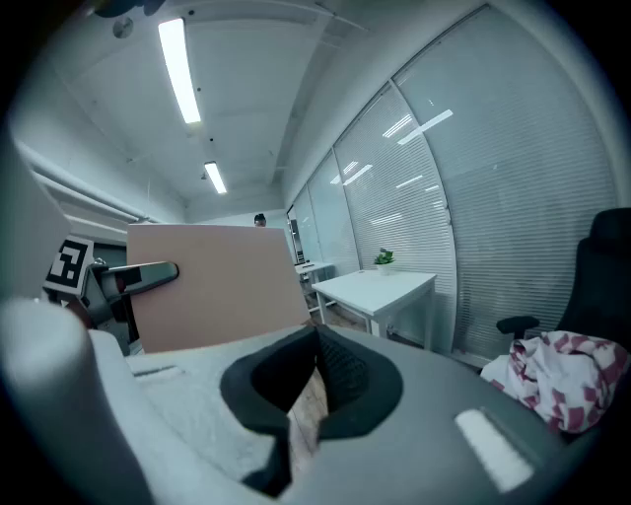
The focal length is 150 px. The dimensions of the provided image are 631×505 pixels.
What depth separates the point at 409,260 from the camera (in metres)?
1.18

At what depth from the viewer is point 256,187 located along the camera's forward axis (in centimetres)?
461.8

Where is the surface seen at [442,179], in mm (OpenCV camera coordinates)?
(868, -508, 783)

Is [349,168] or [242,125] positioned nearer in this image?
[349,168]

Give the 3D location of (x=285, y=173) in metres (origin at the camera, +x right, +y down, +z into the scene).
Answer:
(-0.908, -2.341, 4.031)

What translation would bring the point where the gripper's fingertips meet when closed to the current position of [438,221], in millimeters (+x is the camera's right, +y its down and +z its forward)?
(881, -276, 775)

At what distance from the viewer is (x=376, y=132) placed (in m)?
1.16

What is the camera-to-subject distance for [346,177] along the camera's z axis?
5.677ft

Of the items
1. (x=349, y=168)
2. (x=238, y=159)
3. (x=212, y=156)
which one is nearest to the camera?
(x=349, y=168)

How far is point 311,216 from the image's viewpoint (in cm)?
300.4

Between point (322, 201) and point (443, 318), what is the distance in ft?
7.32

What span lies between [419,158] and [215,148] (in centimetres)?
350.6

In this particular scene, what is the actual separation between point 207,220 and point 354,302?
500.8cm

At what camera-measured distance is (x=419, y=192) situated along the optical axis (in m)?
0.97

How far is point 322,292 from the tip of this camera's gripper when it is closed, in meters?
1.07

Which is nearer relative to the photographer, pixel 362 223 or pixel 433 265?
pixel 433 265

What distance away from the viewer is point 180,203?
11.164 ft

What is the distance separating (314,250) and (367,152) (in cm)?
218.5

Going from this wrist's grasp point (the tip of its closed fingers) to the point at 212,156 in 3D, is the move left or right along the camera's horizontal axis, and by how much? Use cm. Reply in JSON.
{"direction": "left", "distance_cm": 226.8}

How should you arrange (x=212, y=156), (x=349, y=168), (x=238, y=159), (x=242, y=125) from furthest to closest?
(x=238, y=159), (x=212, y=156), (x=242, y=125), (x=349, y=168)

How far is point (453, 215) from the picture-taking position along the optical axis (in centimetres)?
78.0

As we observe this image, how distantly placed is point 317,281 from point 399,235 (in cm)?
159.8

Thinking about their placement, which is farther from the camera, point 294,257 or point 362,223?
point 294,257

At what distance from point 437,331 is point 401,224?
98.4 centimetres

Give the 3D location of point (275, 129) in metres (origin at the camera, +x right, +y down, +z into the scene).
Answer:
(-0.801, -2.420, 2.387)

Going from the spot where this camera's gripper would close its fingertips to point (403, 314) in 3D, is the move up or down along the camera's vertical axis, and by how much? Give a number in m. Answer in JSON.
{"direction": "down", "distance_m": 0.566}

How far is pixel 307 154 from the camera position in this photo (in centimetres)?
255.6
